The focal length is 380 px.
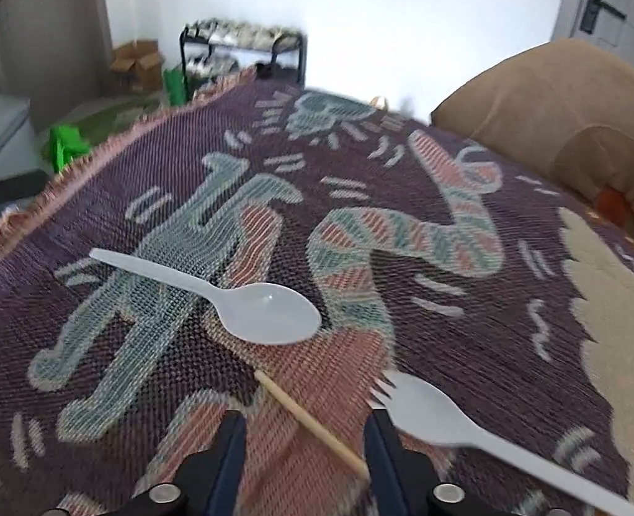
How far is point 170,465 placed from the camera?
0.138 metres

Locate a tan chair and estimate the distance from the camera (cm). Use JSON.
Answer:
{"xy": [608, 146], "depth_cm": 40.2}

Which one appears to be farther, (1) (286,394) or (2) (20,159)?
(2) (20,159)

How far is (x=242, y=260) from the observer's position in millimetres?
224

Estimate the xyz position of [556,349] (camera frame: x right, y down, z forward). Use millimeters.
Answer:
(148, 50, 197)

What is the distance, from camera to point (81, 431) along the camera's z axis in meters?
0.142

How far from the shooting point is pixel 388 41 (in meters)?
1.433

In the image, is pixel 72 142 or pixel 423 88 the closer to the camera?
pixel 72 142

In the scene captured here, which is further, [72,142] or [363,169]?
[72,142]

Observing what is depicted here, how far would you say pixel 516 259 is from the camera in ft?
0.811

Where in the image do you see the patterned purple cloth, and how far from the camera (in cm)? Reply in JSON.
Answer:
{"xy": [422, 333], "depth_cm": 19.7}

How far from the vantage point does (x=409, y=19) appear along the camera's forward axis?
1.320m

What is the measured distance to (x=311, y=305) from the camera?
7.24 inches

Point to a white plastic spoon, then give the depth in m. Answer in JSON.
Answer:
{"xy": [229, 295], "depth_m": 0.191}

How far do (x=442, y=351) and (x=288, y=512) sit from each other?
112 mm

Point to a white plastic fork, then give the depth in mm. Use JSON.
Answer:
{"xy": [477, 438], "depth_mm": 155}

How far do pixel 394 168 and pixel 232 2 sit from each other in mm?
1914

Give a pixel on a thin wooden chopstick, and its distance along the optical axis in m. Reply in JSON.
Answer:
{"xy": [310, 426], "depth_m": 0.155}

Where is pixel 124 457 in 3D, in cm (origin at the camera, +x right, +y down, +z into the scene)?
(-8.6, 8.5, 13.7)

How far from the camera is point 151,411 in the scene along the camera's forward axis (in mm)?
155

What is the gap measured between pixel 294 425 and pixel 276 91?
367mm

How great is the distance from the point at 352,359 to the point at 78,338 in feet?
0.487
